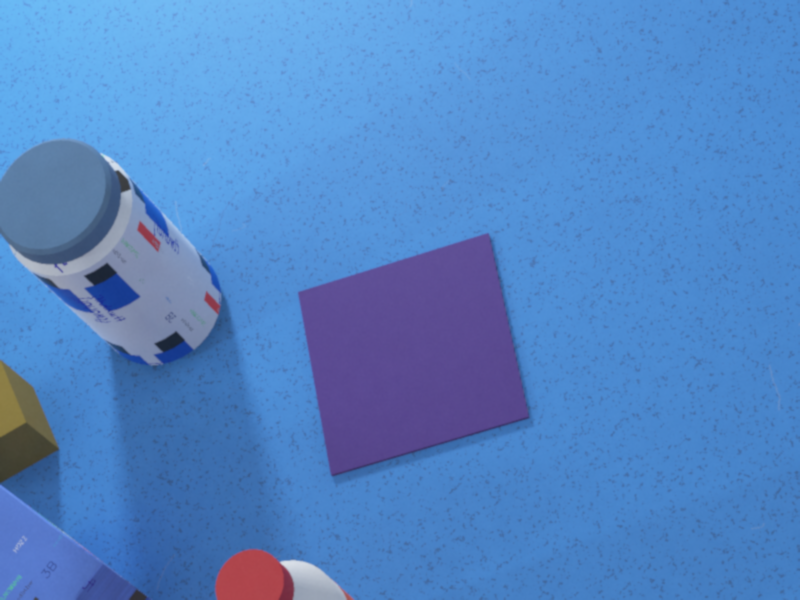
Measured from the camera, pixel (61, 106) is 1.40 m away.
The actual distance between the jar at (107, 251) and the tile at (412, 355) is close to 0.16 m.
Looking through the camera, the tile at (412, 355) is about 1.27 m away.
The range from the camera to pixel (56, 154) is 1.22 m.
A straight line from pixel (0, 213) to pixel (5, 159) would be 0.19 m long.
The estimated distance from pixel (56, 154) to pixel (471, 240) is 0.21 m.
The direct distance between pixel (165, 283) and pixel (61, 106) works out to 0.18 m.
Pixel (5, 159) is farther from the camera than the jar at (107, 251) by 0.19 m.
